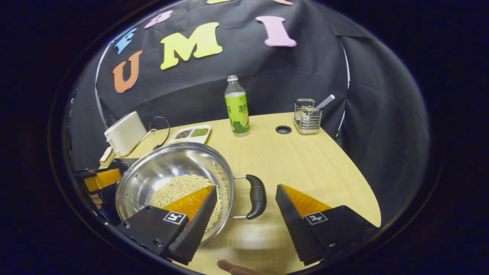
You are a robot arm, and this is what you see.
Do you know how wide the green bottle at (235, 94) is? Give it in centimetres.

approx. 6 centimetres

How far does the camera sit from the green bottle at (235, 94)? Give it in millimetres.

approx. 323 millimetres

